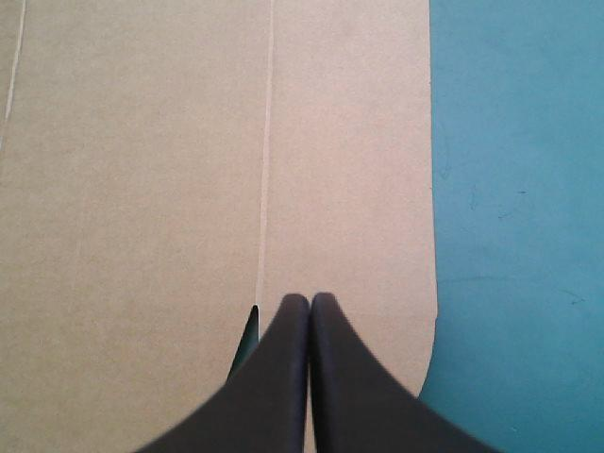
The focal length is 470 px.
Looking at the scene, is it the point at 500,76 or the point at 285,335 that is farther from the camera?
the point at 500,76

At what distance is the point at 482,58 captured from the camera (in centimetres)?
26.3

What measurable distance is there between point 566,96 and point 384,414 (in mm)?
242

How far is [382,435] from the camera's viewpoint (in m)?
0.063

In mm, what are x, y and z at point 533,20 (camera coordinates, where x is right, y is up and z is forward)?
(132, 104, 266)

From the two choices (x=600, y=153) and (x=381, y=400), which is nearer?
(x=381, y=400)

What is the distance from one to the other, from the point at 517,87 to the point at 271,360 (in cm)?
23.1

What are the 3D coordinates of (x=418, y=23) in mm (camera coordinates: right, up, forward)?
(68, 105, 271)

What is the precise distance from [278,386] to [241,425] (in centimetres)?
1.3

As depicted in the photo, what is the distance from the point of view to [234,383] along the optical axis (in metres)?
0.077

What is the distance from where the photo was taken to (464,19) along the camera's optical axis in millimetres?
270

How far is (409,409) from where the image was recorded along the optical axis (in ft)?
0.234

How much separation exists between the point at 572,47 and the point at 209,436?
281 mm

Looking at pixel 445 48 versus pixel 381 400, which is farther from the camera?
pixel 445 48

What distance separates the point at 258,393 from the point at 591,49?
273 millimetres

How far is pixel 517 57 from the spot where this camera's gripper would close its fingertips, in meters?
0.216

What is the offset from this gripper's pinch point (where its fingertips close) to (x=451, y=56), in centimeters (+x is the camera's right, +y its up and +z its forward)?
(8.4, 11.6, 14.3)

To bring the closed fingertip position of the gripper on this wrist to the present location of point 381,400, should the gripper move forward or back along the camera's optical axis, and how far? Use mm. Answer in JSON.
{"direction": "back", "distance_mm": 49}

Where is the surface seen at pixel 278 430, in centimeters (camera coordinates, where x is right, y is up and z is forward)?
(-0.3, -3.0, 6.3)

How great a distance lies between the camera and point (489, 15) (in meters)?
0.269

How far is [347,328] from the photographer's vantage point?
9.9 cm

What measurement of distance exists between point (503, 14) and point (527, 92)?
0.165ft

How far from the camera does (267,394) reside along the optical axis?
7.4 centimetres

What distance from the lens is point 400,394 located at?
0.250 ft
